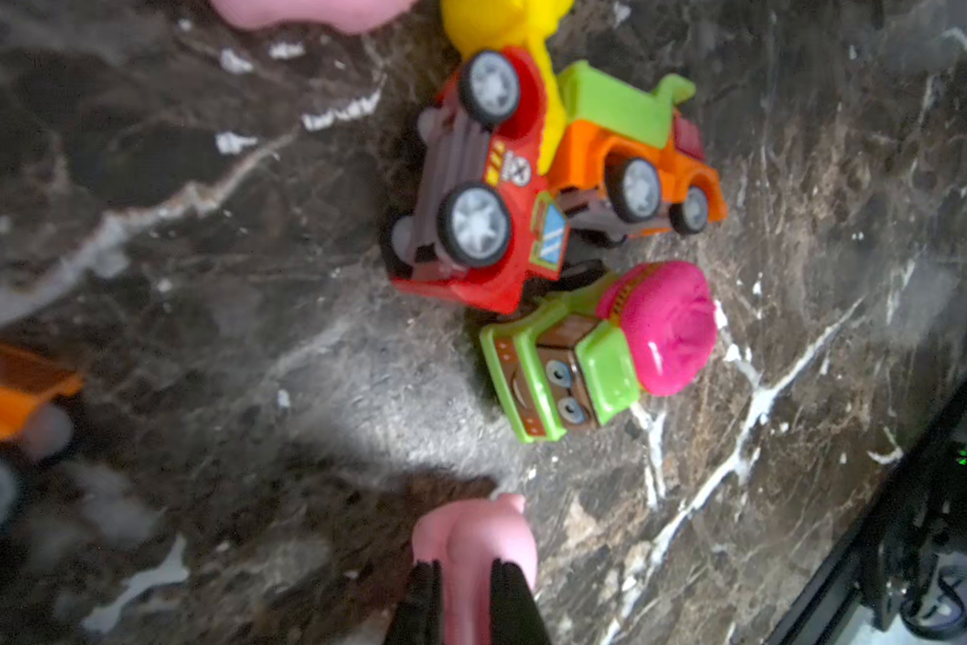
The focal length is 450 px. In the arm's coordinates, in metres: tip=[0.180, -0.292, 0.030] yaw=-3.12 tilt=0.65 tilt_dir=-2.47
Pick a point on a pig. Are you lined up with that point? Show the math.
Pig: at (473, 526)
Where the gripper would land if lowered straight down: (469, 581)
Gap right in the image ≈ 0.000 m
Gap up in the image ≈ 0.012 m
Image right, in the arm's axes = (cos(yaw), sin(yaw)) = (cos(-3.12), sin(-3.12)) = (-1.000, -0.022)
Image up, in the arm's axes = (-sin(yaw), cos(yaw)) = (0.022, -1.000)
Move = gap right * image right + gap up * image up = 0.000 * (-1.000, -0.022) + 0.012 * (0.022, -1.000) = (0.000, -0.012) m
Goal = tip + move = (0.180, -0.292) + (0.000, -0.012) = (0.180, -0.304) m
Distance to move = sqrt(0.000^2 + (-0.012)^2) = 0.012 m
Lined up (within 0.02 m)? 0.012 < 0.02, so yes
